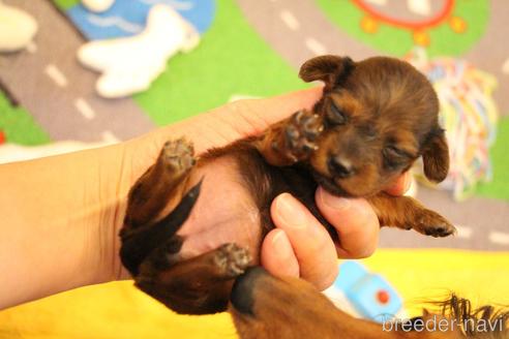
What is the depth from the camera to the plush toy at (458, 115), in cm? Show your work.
Opposite edges: (419, 49), (461, 200)
Real size across the view ≈ 7.6 cm
Apparent size = √((461 - 419)² + (200 - 49)²) = 157 px
Focal length ≈ 1120 px
Depth = focal length · real size / apparent size = 1120 · 7.6 / 157 = 54.2 cm
